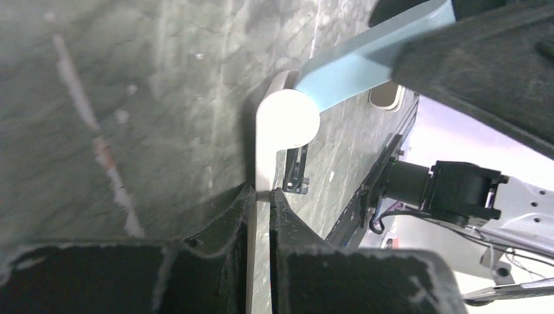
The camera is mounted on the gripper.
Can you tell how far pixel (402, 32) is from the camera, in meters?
0.091
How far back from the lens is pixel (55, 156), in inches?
2.9
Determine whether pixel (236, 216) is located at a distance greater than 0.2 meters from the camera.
nope
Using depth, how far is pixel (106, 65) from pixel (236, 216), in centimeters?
6.1
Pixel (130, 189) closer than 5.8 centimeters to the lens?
nope
